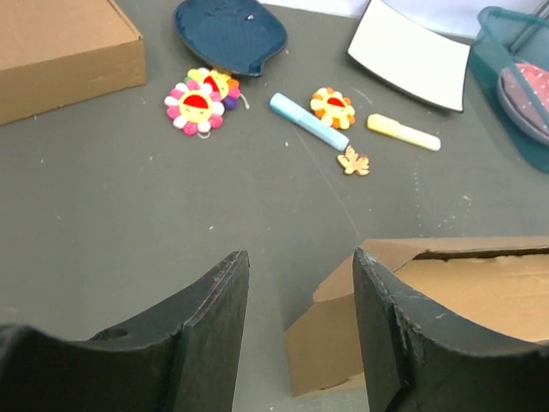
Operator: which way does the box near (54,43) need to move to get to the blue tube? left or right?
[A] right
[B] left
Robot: A
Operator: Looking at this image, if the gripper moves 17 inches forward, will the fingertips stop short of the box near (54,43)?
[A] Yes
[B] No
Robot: B
